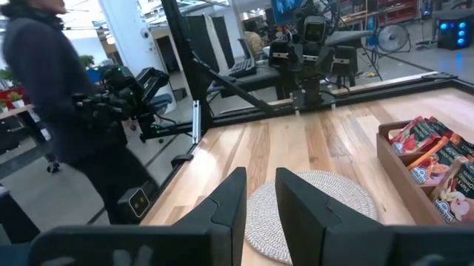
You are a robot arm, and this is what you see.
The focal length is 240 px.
<question>Move the end effector until it points at the wooden tray at pixel column 425, row 213 — how far in each direction, sideways and vertical?</question>
<answer>Right: 206 mm, then down: 126 mm</answer>
<question>How far are the gripper fingertips from the red tea sachet at pixel column 417, row 137?</question>
<answer>374 mm</answer>
<question>how far till the fingertips are even with the wooden tray at pixel column 425, row 213</question>
<answer>129 mm</answer>
